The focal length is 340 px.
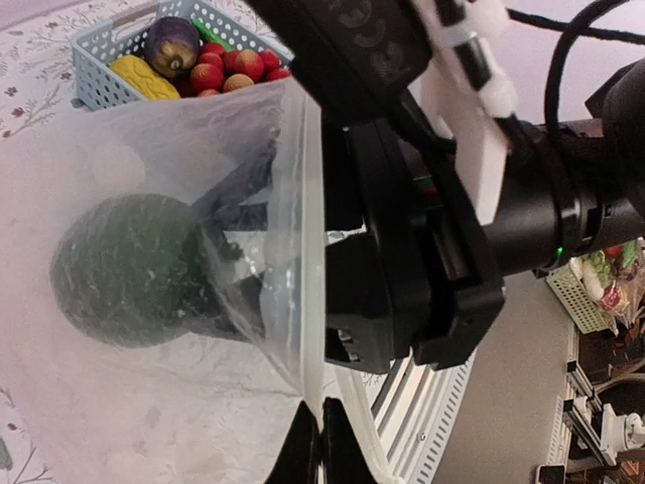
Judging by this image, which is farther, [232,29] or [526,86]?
[526,86]

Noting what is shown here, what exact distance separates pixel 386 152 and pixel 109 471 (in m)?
0.31

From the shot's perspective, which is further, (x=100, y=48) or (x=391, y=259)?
(x=100, y=48)

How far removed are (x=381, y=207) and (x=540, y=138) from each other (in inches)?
2.65

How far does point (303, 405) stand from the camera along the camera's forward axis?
0.09 meters

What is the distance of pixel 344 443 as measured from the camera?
6.9 cm

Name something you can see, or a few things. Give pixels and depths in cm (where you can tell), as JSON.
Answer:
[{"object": "purple eggplant", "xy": [171, 46], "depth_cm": 29.9}, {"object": "zipper", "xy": [312, 252]}, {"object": "zip-top bag", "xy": [151, 403], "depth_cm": 24.5}]

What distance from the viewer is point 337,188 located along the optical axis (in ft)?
0.42

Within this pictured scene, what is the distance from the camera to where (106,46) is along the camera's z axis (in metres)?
0.30

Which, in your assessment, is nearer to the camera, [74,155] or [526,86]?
[74,155]

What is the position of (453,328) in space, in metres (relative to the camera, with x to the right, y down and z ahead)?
(0.034, 0.023, 0.081)

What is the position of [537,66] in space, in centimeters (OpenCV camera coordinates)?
(44.8, -35.2, 54.7)

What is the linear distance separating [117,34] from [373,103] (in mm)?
402

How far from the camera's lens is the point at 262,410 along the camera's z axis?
27.8 cm

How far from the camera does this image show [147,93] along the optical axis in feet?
1.05

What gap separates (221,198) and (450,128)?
90 mm

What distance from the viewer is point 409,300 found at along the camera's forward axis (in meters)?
0.08

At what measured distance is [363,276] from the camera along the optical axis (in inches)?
3.31
